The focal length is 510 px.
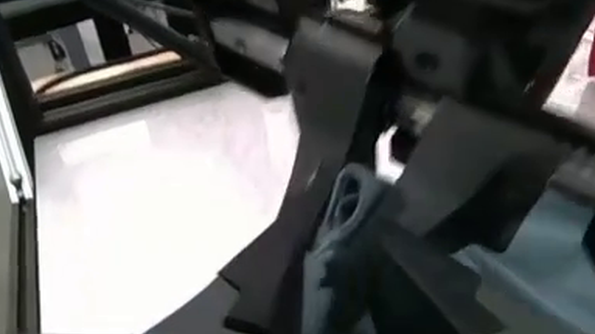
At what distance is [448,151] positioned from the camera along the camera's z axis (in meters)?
0.147

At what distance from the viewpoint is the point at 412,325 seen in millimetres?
81

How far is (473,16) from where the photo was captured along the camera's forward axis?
14.6cm

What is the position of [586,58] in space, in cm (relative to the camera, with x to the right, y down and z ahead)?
(32.3, -12.2, 56.3)

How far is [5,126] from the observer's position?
1.547 ft

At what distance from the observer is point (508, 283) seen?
0.313m

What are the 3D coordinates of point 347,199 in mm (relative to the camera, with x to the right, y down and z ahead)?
(13, 9, 137)

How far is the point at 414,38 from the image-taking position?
15.0cm

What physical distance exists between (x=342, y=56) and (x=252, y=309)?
0.100 m

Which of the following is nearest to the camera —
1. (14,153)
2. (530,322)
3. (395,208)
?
(530,322)

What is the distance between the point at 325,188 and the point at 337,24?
0.169 feet

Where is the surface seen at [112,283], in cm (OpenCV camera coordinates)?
(-13.3, 8.4, 36.2)

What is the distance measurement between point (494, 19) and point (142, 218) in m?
0.344

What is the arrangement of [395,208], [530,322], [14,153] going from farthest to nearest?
[14,153] > [395,208] > [530,322]

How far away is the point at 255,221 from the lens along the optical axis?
1.321 ft

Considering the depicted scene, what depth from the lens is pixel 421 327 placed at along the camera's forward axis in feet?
0.254

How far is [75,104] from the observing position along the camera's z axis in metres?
0.574

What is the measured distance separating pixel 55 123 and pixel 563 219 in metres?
0.501

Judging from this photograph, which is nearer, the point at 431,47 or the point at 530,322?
the point at 530,322

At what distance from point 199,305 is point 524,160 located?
0.109m

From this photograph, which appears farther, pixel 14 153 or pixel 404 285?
pixel 14 153

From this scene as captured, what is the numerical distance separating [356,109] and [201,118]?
0.418 m

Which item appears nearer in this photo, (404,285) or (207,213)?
(404,285)
